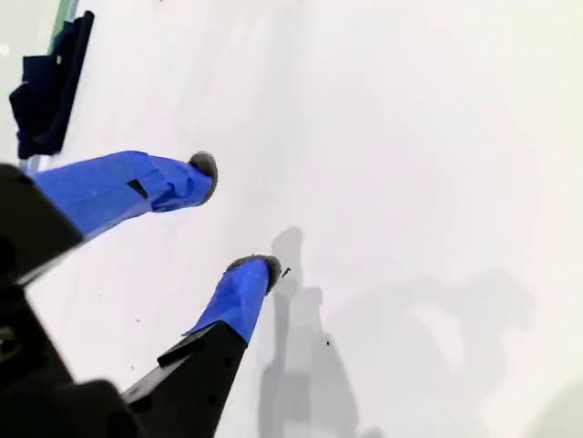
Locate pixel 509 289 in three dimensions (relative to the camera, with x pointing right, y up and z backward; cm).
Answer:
(6.5, -2.1, -12.5)

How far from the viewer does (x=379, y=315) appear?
155mm

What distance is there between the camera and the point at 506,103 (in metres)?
0.14

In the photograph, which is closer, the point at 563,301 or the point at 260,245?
the point at 563,301

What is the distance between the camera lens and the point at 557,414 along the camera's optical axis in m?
0.11

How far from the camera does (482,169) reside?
5.38 inches

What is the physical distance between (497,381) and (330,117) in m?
0.12

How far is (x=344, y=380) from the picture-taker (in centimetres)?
16.2

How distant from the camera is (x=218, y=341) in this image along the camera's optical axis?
9.8cm

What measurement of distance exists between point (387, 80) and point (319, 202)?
58 millimetres

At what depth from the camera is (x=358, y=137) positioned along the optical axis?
174 mm

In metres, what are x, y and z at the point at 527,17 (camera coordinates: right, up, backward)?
(0.076, 0.065, -0.134)

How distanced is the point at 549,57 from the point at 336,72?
8.5 cm

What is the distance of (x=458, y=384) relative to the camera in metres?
0.13

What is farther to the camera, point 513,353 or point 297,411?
point 297,411

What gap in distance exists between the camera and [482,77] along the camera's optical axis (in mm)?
141

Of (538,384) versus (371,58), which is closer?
(538,384)

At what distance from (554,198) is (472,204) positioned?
0.079 feet

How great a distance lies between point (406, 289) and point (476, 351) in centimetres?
3.0

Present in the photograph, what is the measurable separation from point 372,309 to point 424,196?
0.154 feet

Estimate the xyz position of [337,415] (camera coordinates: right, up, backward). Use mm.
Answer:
(17, -77, -162)
